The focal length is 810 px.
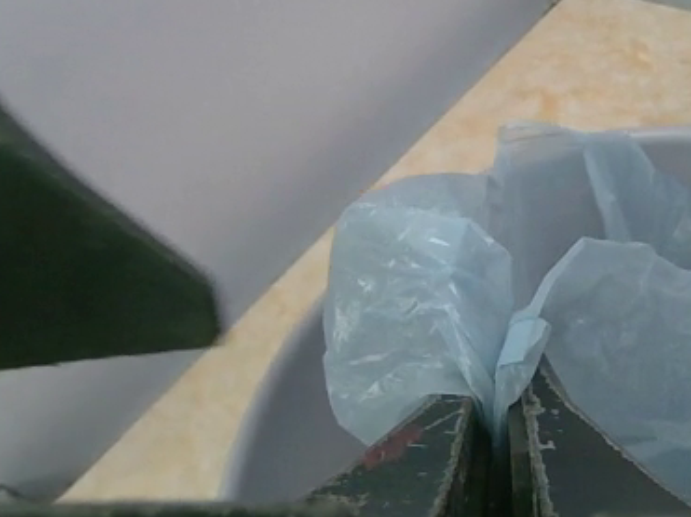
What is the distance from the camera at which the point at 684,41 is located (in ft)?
2.227

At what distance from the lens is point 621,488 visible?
0.252 ft

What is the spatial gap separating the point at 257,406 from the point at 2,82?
43.2cm

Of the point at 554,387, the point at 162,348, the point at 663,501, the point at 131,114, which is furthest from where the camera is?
the point at 131,114

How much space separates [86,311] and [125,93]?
53.1cm

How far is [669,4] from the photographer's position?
732 millimetres

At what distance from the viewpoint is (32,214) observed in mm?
172

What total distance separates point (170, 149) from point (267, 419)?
1.523 feet

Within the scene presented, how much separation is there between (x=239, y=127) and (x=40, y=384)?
0.878 ft

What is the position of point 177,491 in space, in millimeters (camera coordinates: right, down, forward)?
(-122, 177, 653)

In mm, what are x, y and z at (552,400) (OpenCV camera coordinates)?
(28, 19, 105)

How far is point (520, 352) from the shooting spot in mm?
122

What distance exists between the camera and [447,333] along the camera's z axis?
0.126m

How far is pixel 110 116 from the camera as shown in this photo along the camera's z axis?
67.1 cm

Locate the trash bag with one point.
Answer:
(665, 346)

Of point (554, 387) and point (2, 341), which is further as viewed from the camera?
point (2, 341)

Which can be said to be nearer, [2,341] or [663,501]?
[663,501]

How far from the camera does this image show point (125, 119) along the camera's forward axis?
0.678 metres
